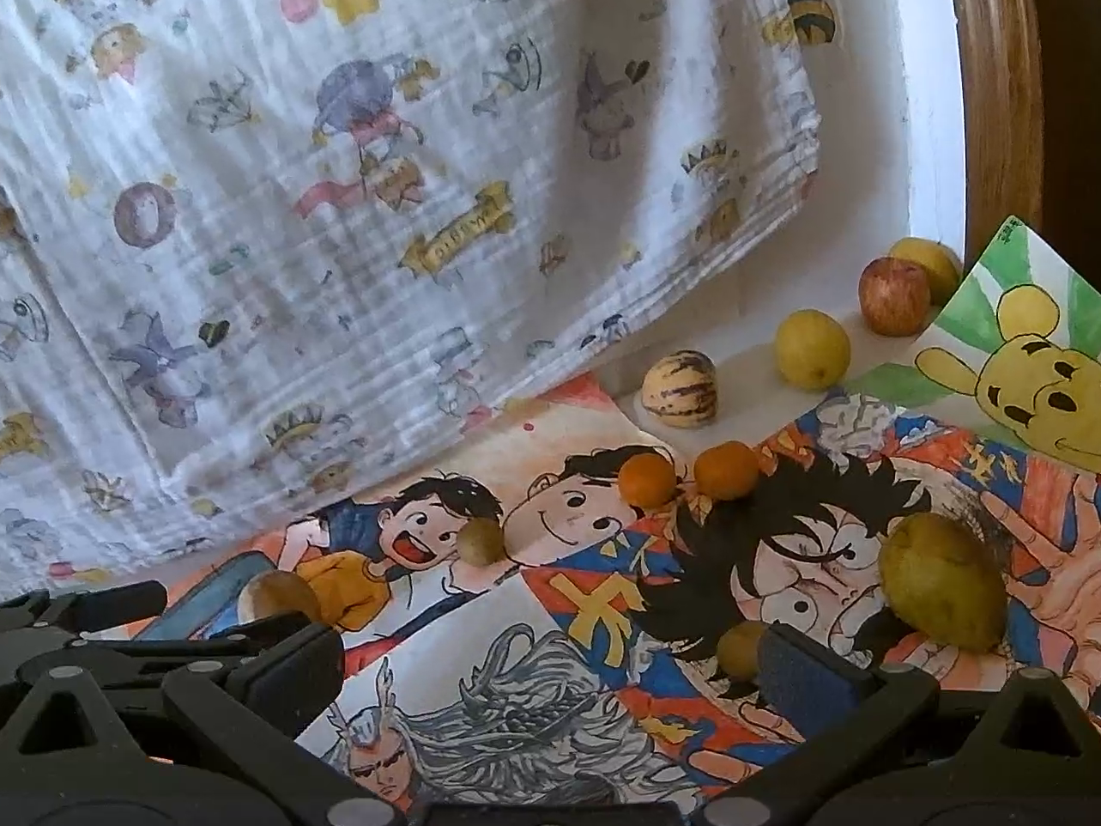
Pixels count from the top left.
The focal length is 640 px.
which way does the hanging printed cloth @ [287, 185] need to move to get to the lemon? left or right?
right
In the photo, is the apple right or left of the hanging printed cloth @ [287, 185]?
right
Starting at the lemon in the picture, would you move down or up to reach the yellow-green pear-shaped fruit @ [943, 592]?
down
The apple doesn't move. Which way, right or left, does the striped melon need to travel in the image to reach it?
right
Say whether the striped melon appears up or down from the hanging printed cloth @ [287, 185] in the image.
down
